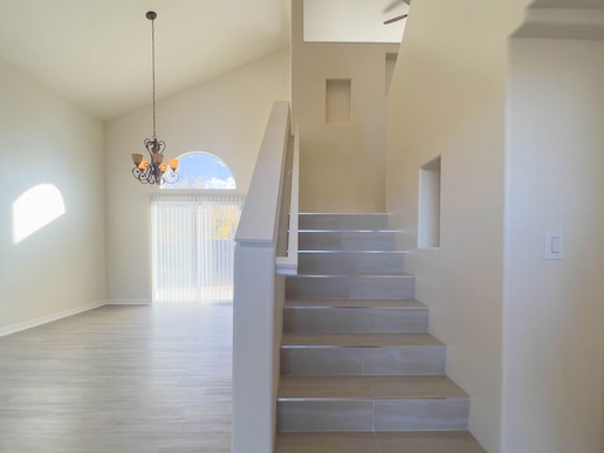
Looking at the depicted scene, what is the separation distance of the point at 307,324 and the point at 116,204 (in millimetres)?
5529

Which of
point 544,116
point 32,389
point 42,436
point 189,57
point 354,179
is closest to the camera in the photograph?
point 544,116

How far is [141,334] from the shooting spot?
14.2ft

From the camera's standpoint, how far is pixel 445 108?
210 centimetres

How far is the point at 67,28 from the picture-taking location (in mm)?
4167

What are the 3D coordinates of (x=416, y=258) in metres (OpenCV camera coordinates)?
(0.88, 0.25, 2.58)

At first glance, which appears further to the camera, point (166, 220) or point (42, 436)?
point (166, 220)

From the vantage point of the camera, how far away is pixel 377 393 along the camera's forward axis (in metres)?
1.82

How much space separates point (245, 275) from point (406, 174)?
79.4 inches

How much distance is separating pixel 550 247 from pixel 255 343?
1349 mm

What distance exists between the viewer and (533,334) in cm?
147

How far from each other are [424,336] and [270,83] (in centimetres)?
567

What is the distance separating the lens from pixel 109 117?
21.0 ft

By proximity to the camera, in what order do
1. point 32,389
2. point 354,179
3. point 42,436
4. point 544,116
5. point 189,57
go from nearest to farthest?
point 544,116
point 42,436
point 32,389
point 354,179
point 189,57

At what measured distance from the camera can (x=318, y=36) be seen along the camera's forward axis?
657cm

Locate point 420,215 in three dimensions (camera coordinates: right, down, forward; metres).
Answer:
(0.91, -0.08, 2.57)

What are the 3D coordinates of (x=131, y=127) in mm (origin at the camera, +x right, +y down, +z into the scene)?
(-3208, -1872, 6432)

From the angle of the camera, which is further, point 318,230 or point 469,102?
point 318,230

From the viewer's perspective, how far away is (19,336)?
4246 millimetres

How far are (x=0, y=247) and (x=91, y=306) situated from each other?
2.00 metres

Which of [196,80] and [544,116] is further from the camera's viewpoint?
[196,80]

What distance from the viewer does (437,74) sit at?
222 cm

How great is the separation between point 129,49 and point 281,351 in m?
4.93
